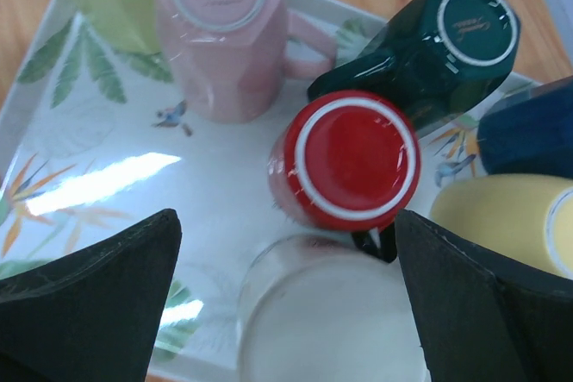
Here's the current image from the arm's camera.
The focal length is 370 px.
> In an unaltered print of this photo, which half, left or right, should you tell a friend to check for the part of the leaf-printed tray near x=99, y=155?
left
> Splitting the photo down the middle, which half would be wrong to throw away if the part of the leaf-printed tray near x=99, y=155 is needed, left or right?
left
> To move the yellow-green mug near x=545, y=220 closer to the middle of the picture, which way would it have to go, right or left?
left
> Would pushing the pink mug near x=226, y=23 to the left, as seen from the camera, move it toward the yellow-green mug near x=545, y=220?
no
